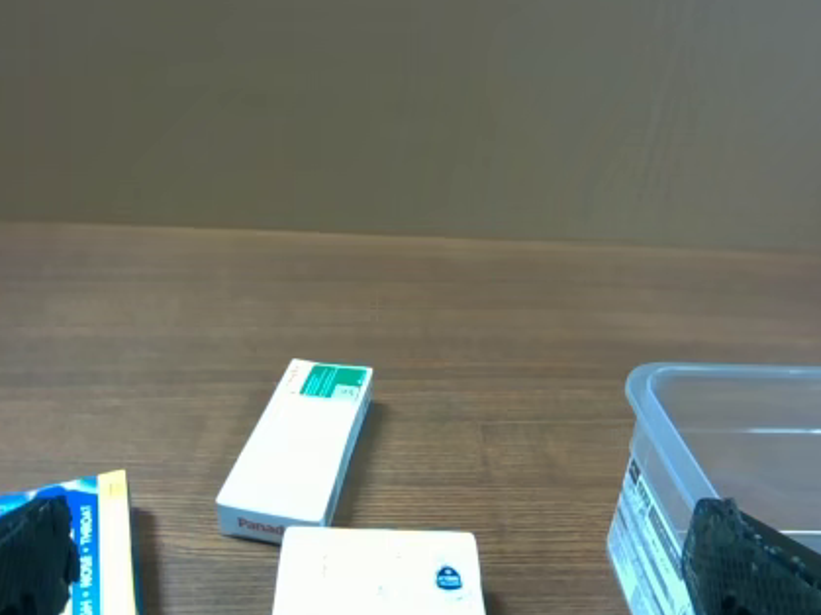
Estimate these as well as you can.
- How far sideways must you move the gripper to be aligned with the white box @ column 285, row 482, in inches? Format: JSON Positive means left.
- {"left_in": 1.8}
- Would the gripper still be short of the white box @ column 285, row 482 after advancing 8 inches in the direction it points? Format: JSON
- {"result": false}
